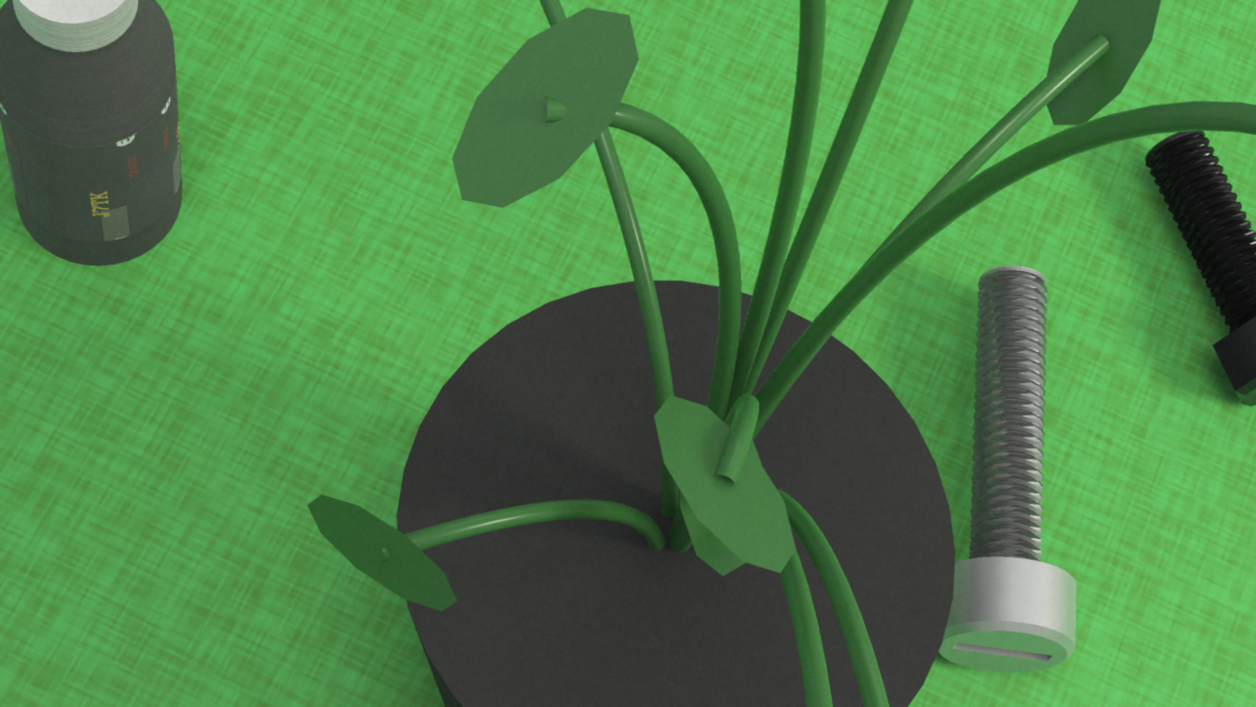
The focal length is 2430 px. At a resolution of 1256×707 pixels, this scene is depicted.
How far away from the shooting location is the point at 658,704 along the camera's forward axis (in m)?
0.53

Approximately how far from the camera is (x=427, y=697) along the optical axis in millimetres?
639

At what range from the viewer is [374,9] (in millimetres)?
723

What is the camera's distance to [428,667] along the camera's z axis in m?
0.64

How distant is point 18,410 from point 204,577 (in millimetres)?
70

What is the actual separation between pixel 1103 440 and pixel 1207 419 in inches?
1.31

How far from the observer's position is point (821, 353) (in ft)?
1.86

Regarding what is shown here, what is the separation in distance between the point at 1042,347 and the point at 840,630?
16.8cm

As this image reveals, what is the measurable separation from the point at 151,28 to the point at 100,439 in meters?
0.12

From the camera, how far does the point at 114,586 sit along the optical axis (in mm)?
639

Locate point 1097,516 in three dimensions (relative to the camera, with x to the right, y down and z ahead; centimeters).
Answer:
(13.3, 4.6, 68.8)

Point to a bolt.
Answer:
[1214, 244]

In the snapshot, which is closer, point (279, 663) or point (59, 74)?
point (59, 74)

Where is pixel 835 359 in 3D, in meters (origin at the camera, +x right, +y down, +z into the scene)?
(0.049, 0.001, 0.568)

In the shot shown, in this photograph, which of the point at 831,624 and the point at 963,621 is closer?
the point at 831,624

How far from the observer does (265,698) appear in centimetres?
63.2

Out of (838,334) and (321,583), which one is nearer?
(321,583)

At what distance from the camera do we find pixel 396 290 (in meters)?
0.69
